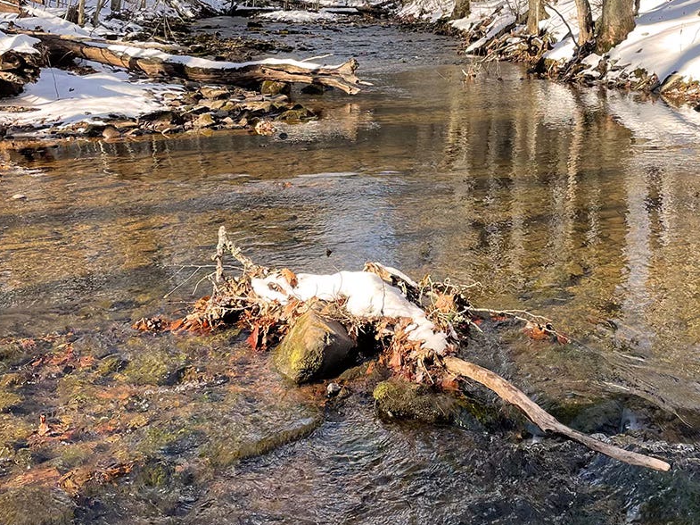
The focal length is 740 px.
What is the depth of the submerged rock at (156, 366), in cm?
421.1
